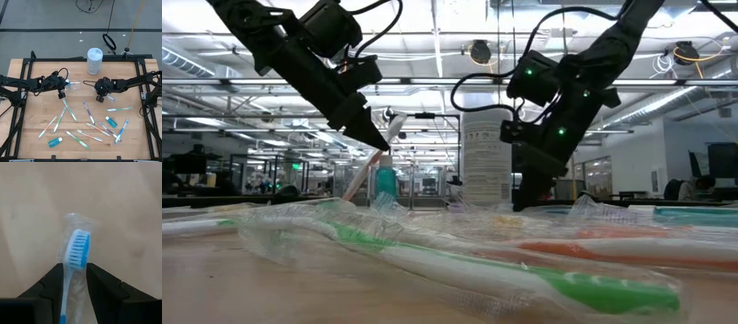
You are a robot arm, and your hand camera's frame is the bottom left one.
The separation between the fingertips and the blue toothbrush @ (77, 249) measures 1.4 centimetres.
